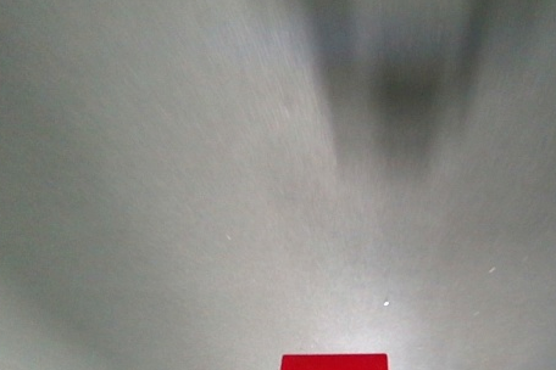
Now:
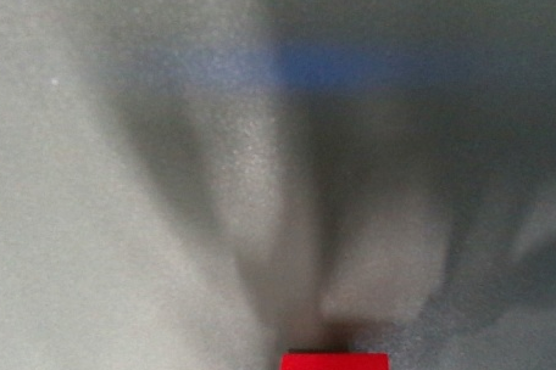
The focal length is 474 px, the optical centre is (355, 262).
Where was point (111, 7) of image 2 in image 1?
[460, 349]
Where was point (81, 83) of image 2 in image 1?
[441, 358]
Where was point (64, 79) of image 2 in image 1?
[437, 358]
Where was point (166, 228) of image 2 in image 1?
out of view
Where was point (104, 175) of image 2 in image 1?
out of view
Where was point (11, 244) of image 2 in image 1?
out of view
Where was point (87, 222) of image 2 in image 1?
out of view
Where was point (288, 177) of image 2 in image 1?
out of view
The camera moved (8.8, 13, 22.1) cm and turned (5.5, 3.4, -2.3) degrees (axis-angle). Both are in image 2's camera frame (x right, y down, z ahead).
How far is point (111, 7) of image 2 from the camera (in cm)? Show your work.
In image 1: (460, 349)
Lens distortion: small
With the camera's turn undone = (460, 349) rotated by (-5.5, -3.4, 2.3) degrees = (428, 399)
Disparity in y = 399 - 7 = 392 px
Pixels from centre = 399 - 262 = 137 px
Depth = (focal length * move down - pixels from centre * move ahead) / disparity = (474 * 13 - 137 * 22.1) / 392 = (6162 - 3027.7) / 392 = 3134.3 / 392 = 8.0 cm
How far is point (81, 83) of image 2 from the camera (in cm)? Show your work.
In image 1: (441, 358)
Lens distortion: small
With the camera's turn undone = (441, 358) rotated by (-5.5, -3.4, 2.3) degrees = (409, 408)
Disparity in x = 409 - 81 = 328 px
Pixels from centre = 409 - 355 = 54 px
Depth = (focal length * move right - pixels from centre * move ahead) / disparity = (474 * 8.8 - 54 * 22.1) / 328 = (4171.2 - 1193.4) / 328 = 2977.8 / 328 = 9.1 cm
